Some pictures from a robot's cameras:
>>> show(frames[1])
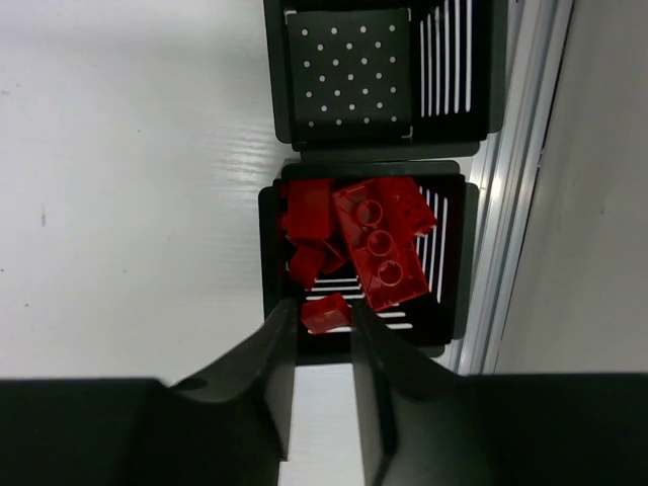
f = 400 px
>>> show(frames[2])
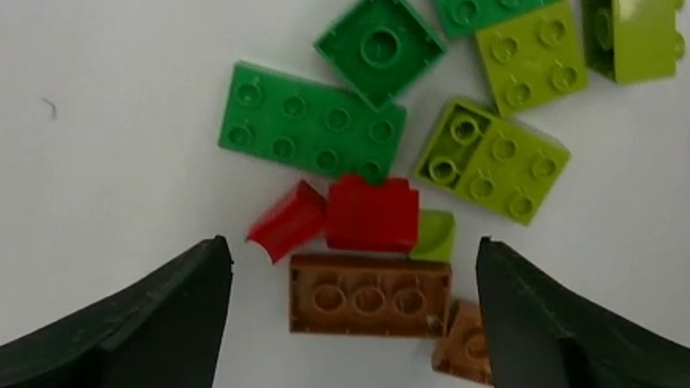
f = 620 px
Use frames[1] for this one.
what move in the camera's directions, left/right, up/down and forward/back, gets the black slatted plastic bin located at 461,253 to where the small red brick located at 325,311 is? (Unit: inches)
Left by 2.2 inches; down by 0.8 inches; back by 0.9 inches
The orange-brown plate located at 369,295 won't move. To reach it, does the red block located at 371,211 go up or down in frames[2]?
Down
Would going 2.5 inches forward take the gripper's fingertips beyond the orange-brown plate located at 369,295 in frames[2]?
Yes
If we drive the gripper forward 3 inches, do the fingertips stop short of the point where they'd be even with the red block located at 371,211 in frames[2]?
No
